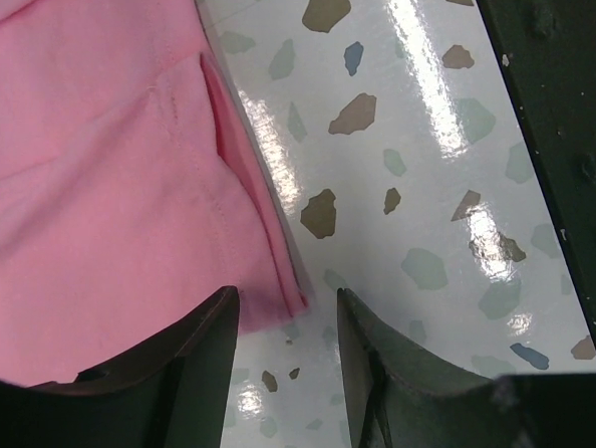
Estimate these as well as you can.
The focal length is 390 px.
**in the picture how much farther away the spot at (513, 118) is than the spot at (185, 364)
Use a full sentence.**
In this image, the spot at (513, 118) is behind the spot at (185, 364) by roughly 6.0 cm.

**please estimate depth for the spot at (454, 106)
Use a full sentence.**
From the look of it, the spot at (454, 106) is 14.4 cm from the camera.

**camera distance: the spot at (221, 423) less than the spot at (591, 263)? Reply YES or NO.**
YES

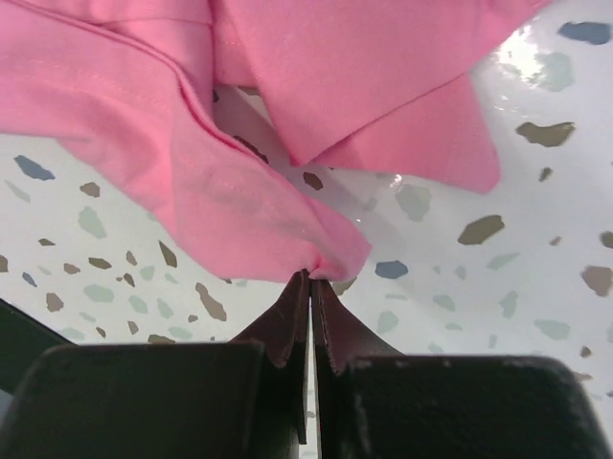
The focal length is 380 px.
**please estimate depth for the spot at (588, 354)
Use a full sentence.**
From the look of it, the spot at (588, 354) is 19.9 cm from the camera.

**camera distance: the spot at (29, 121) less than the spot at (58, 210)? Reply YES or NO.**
YES

